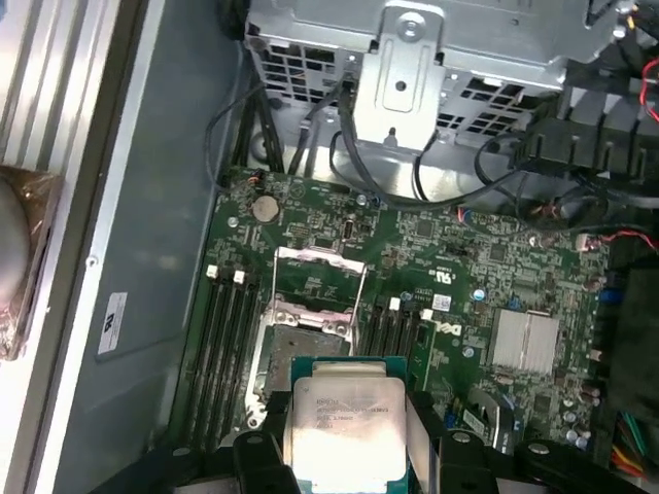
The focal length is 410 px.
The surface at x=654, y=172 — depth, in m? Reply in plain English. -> The surface at x=654, y=172 is at a depth of 0.244 m.
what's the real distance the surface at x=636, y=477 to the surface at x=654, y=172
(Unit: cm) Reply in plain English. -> The 3D distance between the surface at x=636, y=477 and the surface at x=654, y=172 comes to 19.4 cm.
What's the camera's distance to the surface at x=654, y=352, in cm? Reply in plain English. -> From the lens, the surface at x=654, y=352 is about 24.7 cm away.
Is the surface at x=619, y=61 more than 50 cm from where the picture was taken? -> No.
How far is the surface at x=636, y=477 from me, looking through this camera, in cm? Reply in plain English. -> The estimated depth of the surface at x=636, y=477 from the camera is 26.1 cm.
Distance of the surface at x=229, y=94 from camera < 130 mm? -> No.
